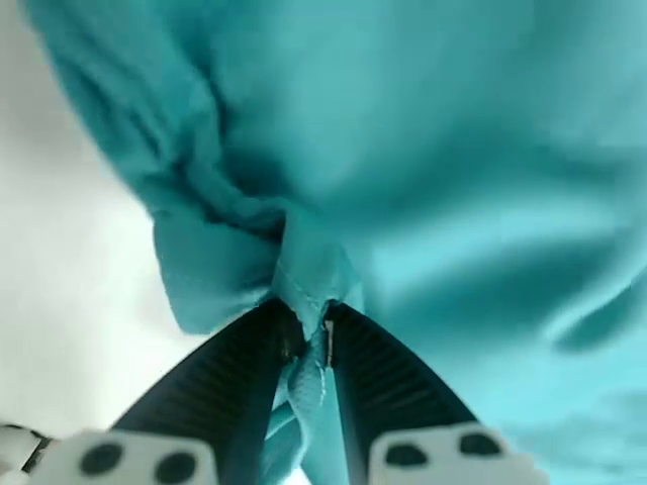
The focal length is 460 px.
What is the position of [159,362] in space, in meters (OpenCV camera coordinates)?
(-0.065, 0.052, 0.189)

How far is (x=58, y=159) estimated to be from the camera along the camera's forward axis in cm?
14.6

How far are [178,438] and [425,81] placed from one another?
9.9 centimetres

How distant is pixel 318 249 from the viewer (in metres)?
0.13

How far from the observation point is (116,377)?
0.645 feet

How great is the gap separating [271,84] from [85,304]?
0.384 ft

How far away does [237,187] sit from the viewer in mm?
133

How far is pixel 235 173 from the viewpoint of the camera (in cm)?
13.2

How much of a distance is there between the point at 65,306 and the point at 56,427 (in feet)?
0.27

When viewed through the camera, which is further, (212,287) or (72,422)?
(72,422)

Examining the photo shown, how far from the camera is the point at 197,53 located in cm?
11.8

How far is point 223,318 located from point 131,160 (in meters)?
0.06

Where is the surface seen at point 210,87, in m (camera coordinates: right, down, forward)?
(-0.028, -0.039, 0.122)

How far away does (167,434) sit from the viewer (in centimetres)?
7.9

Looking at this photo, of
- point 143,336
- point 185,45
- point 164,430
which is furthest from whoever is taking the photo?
point 143,336

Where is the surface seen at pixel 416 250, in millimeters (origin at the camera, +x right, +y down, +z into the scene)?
(29, 4, 138)

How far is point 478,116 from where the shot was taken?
123 mm

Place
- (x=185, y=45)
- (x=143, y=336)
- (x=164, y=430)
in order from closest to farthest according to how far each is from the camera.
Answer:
(x=164, y=430) < (x=185, y=45) < (x=143, y=336)

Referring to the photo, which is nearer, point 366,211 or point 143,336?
point 366,211

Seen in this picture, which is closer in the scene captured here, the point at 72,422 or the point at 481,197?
the point at 481,197

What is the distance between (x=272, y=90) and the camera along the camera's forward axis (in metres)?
0.12

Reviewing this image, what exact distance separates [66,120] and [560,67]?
0.454 ft
